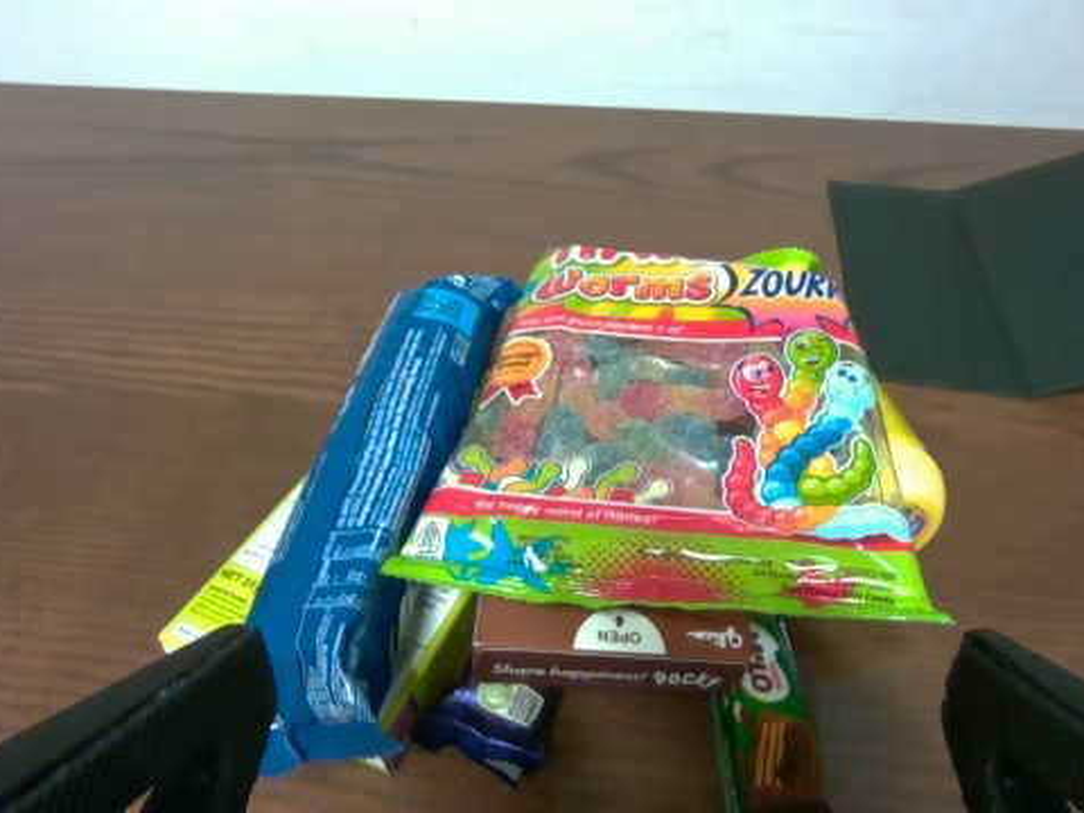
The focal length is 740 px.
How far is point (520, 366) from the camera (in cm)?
24.1
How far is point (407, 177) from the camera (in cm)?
48.8
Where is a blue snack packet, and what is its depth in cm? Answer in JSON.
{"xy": [324, 608], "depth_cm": 18.3}
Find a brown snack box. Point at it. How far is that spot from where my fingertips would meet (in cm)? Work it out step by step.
Where the fingertips would meet: pixel (598, 667), depth ≈ 9.5 cm
Brown snack box: pixel (545, 644), depth ≈ 19.1 cm
Ahead = object depth − fingertip depth = 19.1 − 9.5 = 9.6 cm
Right of the fingertips ≈ -1.5 cm
Down from the fingertips ≈ 2.8 cm
Total distance = √(ahead² + right² + down²) = √(9.6² + (-1.5)² + 2.8²) = 10.1 cm
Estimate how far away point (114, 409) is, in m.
0.324
